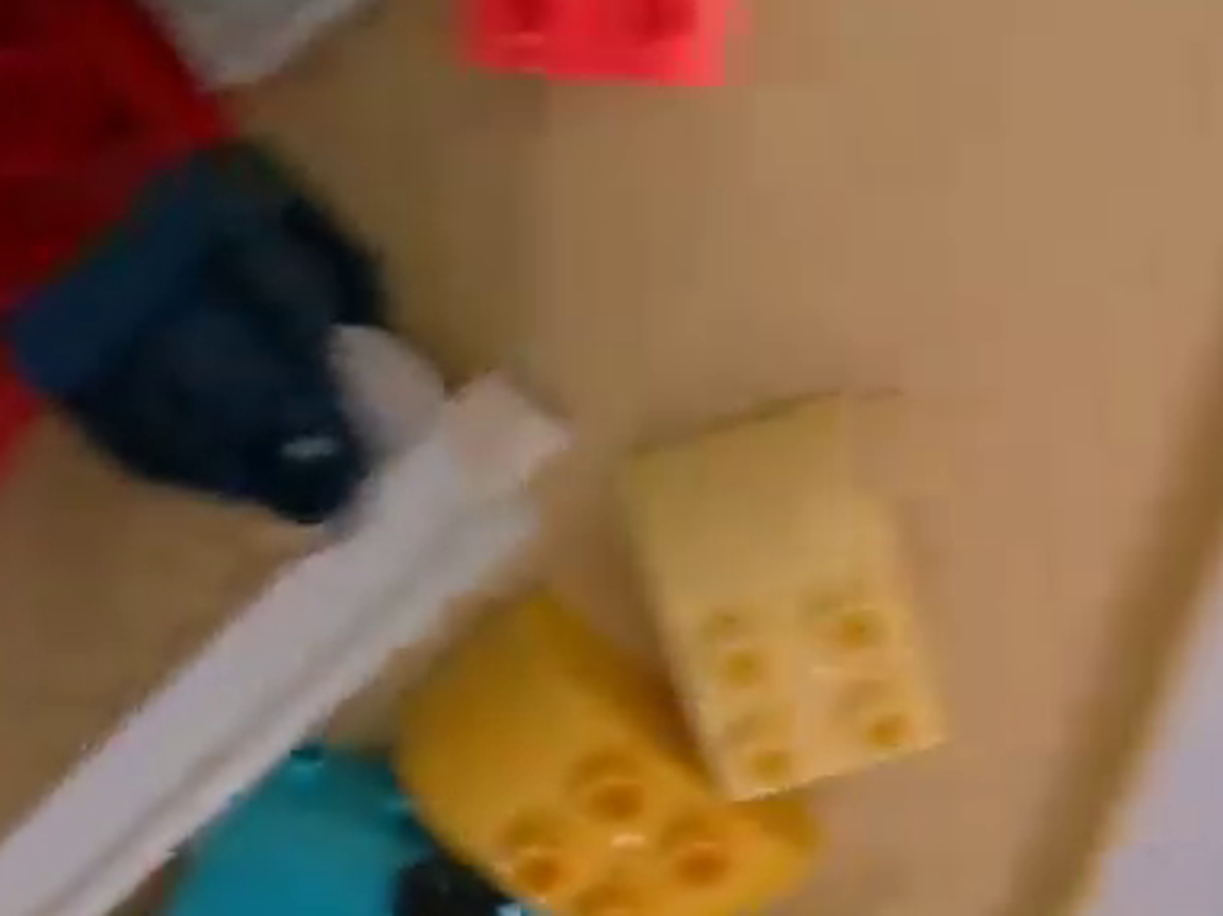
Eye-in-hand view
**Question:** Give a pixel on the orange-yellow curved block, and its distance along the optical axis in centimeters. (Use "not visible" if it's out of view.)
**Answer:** (x=595, y=783), 17.4 centimeters

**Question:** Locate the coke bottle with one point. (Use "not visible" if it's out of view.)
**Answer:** not visible

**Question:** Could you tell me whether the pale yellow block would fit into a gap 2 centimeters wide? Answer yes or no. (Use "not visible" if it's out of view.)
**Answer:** No

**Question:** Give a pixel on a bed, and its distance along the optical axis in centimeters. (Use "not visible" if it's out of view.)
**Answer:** not visible

